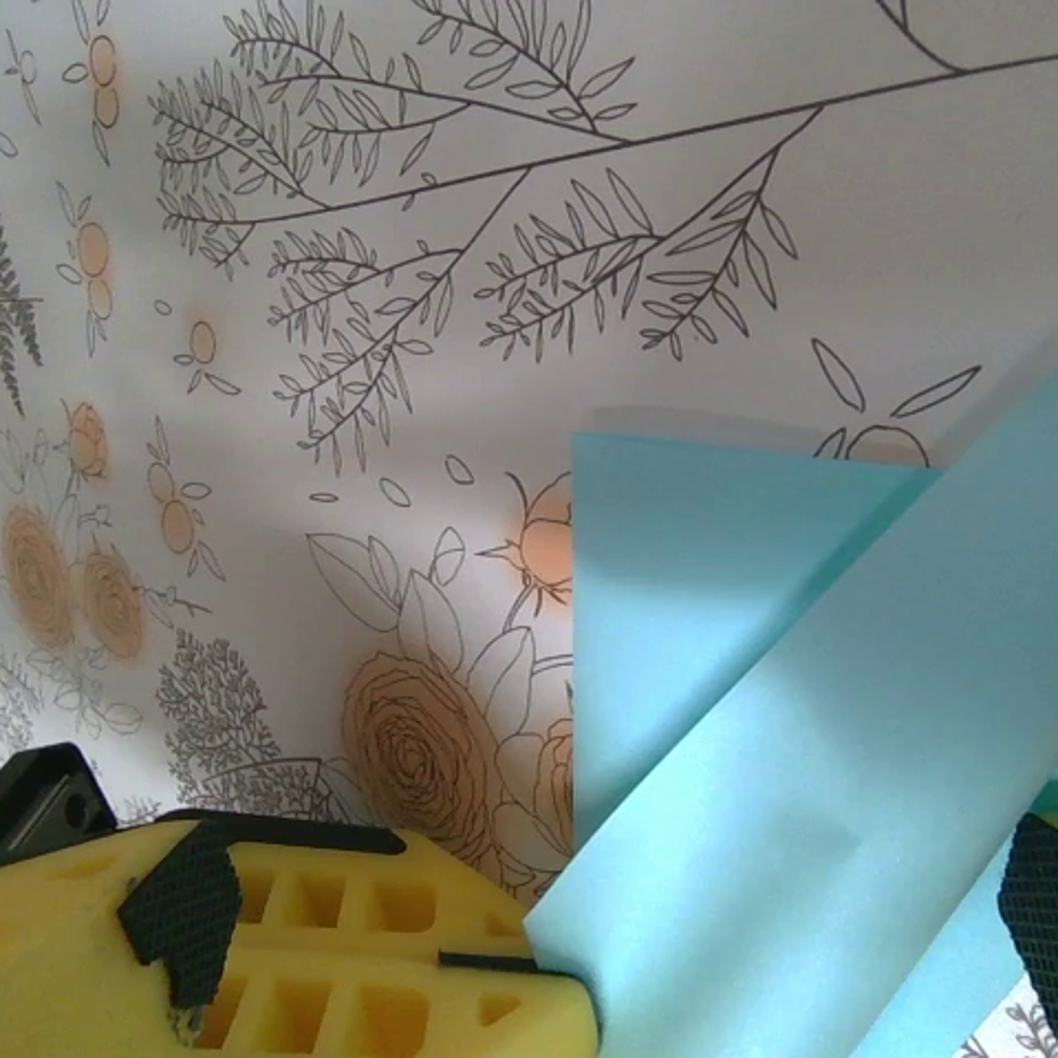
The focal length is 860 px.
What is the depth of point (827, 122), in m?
0.090
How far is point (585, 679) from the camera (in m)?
0.122
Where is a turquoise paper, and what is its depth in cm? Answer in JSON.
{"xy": [807, 838], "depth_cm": 10.0}
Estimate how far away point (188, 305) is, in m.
0.165
